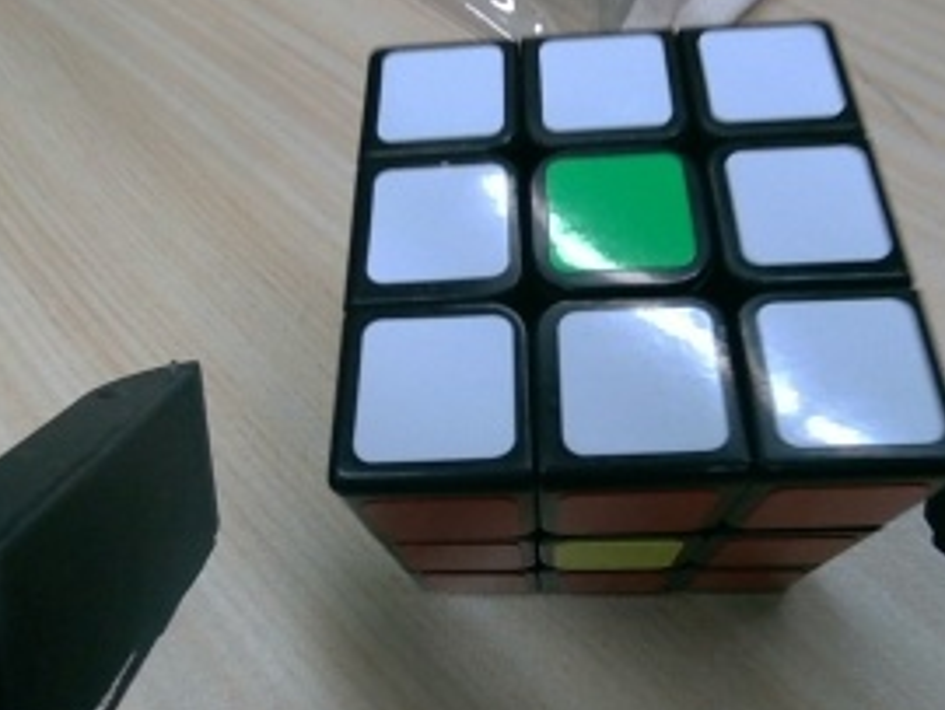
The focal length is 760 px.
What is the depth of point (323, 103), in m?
0.17
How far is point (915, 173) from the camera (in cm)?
14.9
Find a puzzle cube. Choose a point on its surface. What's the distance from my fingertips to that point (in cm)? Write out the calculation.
Where the fingertips would meet: at (563, 379), depth ~ 11.2 cm
Puzzle cube: at (642, 407), depth ~ 6.8 cm
Ahead = object depth - fingertip depth = 6.8 - 11.2 = -4.4 cm
Right of the fingertips ~ 0.4 cm
Down from the fingertips ~ 0.0 cm
Total distance = sqrt(ahead**2 + right**2 + down**2) = sqrt((-4.4)**2 + 0.4**2 + 0.0**2) = 4.4 cm
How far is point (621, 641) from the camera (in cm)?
11.2
